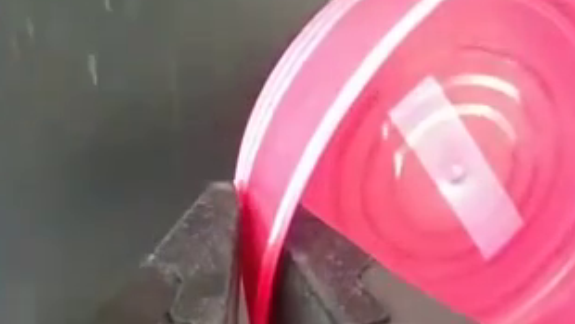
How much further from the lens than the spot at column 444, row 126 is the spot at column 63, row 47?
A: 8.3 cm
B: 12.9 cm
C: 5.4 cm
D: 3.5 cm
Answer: D: 3.5 cm
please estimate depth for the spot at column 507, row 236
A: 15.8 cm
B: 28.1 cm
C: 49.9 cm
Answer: A: 15.8 cm
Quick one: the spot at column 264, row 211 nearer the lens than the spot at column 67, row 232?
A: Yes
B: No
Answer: A: Yes
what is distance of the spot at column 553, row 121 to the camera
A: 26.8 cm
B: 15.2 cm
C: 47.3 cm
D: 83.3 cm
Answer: B: 15.2 cm
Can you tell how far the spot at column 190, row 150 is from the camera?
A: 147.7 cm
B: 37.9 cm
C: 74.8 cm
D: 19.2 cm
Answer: D: 19.2 cm
